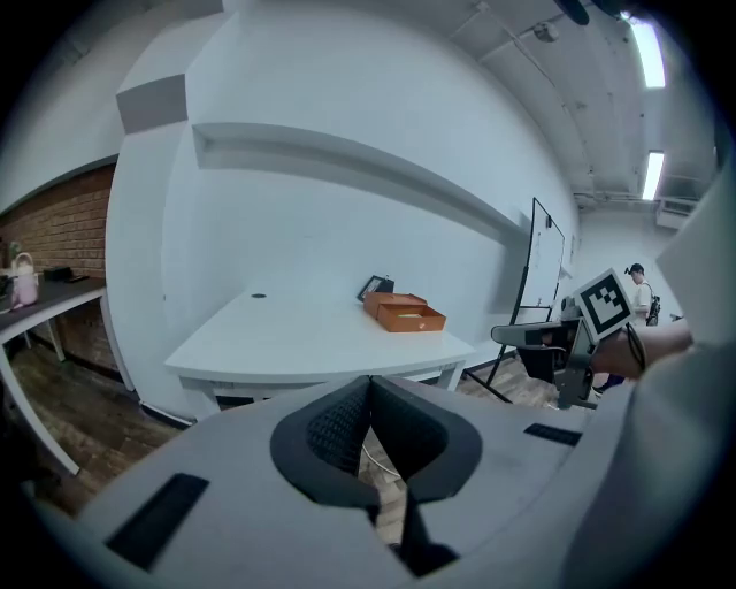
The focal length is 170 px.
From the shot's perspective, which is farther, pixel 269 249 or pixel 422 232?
pixel 422 232

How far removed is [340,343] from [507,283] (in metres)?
2.00

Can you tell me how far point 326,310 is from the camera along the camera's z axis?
2.411 ft

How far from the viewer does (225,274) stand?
0.72 meters

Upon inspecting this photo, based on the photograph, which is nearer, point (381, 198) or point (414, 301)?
point (414, 301)

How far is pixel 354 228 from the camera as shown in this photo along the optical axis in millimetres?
908

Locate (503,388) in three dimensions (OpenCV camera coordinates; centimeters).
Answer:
(147.1, 105.3, 152.6)

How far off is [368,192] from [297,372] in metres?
0.93

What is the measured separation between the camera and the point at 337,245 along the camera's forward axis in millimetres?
898

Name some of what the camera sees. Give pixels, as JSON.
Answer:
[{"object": "box", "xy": [406, 313]}]

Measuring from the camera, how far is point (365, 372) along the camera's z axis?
37.5 centimetres

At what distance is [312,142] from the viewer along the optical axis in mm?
654

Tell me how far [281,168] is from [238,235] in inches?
15.41

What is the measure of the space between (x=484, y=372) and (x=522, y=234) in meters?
1.69

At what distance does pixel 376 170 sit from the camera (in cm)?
86.6

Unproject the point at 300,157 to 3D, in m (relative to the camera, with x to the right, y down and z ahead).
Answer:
(-0.358, -0.697, 0.708)

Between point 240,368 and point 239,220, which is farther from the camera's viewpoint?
point 239,220

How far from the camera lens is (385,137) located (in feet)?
2.25
